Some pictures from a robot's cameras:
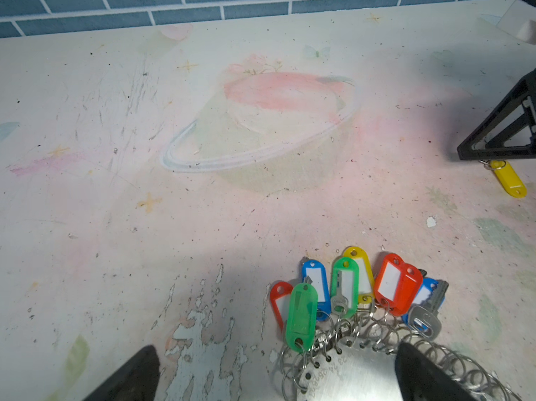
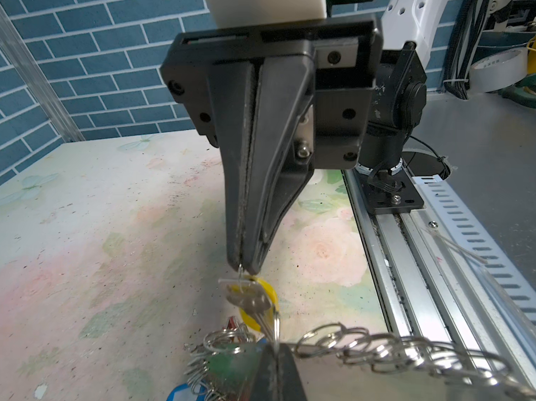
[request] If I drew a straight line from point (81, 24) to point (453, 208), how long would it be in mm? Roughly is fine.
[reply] around 804mm
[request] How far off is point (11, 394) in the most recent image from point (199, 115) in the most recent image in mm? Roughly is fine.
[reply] around 290mm
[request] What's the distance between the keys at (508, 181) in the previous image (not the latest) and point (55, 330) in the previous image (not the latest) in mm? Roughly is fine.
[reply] around 453mm
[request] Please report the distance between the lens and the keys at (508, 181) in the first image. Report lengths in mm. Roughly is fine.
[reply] around 254mm
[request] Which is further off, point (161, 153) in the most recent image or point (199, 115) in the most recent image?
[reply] point (161, 153) in the most recent image
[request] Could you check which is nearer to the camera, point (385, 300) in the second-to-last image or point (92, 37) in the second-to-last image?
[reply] point (385, 300) in the second-to-last image
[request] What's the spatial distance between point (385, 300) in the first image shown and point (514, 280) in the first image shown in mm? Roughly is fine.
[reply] around 126mm
